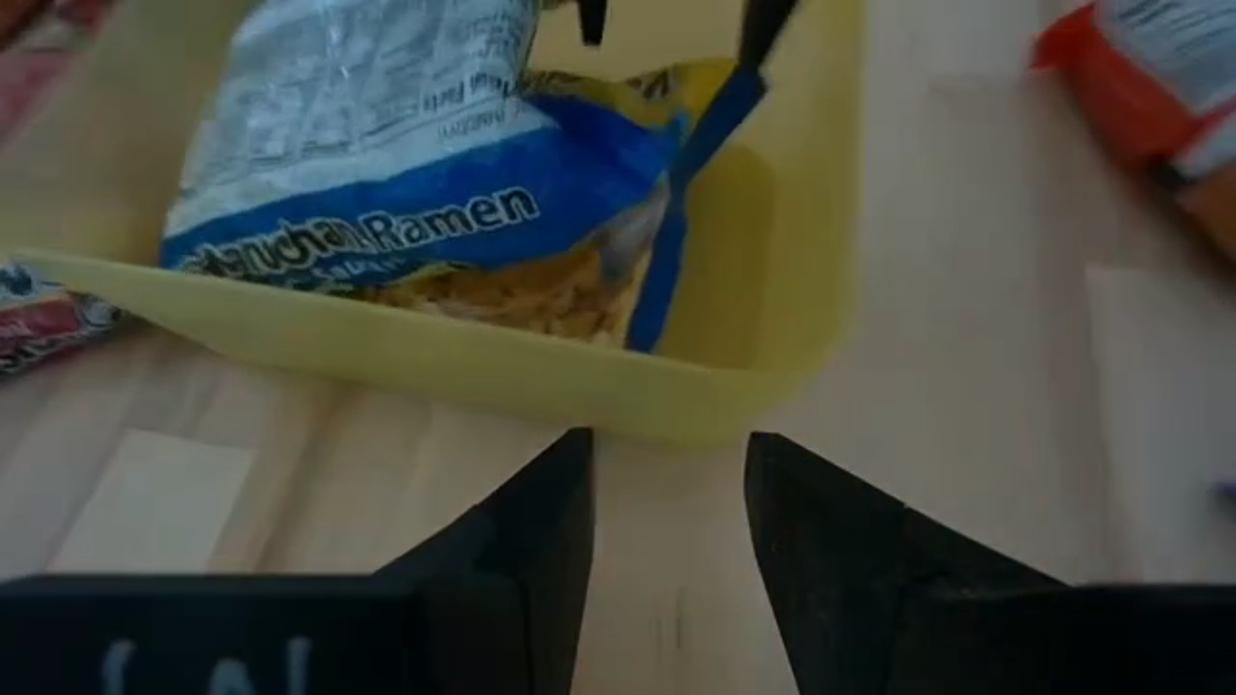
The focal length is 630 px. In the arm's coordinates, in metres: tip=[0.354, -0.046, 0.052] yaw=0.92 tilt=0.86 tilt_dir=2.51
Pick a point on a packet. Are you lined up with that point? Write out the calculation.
Packet: at (1144, 51)
Spot straight below the gripper: (669, 534)
Offset right in the image ≈ 0.150 m
Offset up in the image ≈ 0.137 m
Image right, in the arm's axes = (cos(yaw), sin(yaw)) = (cos(0.92), sin(0.92)) = (0.606, 0.796)
Image up, in the arm's axes = (-sin(yaw), cos(yaw)) = (-0.796, 0.606)
Move = offset right × image right + offset up × image up = 0.150 × (0.606, 0.796) + 0.137 × (-0.796, 0.606) = (-0.018, 0.202) m
Target = tip + move = (0.354, -0.046) + (-0.018, 0.202) = (0.336, 0.156) m
Distance to move = √((-0.018)² + 0.202²) = 0.203 m
Lined up (within 0.02 m)? 0.203 ≥ 0.02, so no
